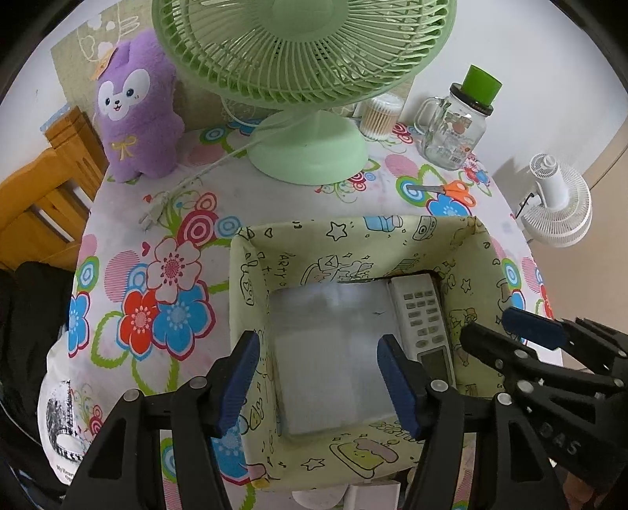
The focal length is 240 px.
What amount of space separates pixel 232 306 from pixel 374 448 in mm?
119

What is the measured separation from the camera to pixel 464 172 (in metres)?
0.34

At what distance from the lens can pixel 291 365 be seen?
0.548ft

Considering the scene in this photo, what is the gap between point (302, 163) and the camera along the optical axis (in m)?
0.28

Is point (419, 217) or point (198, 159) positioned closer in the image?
point (419, 217)

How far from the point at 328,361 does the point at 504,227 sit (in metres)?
0.36

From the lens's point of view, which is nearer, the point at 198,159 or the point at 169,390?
the point at 169,390

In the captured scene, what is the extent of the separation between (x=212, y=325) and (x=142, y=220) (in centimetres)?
16.2

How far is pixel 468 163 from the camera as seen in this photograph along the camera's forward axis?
0.36 metres

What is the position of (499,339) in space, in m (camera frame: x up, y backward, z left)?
(-0.035, -0.096, -0.097)

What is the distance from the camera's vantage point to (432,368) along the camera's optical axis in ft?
0.60

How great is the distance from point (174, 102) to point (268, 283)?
0.34 meters

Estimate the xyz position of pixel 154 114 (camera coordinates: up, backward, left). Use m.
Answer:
(0.198, -0.199, 0.200)

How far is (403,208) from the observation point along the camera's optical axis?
0.28 meters

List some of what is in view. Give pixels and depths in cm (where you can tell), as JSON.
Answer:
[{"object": "frosted clear case", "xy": [334, 353]}, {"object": "cotton-swab tub", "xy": [381, 116], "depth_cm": 29.8}, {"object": "pale green fabric storage box", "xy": [353, 235], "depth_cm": 15.3}, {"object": "green desk fan", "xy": [306, 79], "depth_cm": 12.9}, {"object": "white fan", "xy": [557, 204]}, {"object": "white remote control", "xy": [426, 326], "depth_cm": 19.7}]

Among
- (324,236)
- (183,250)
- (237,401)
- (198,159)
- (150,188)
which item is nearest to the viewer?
(237,401)

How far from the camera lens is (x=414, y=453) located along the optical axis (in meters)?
0.10

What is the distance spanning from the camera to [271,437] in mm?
118
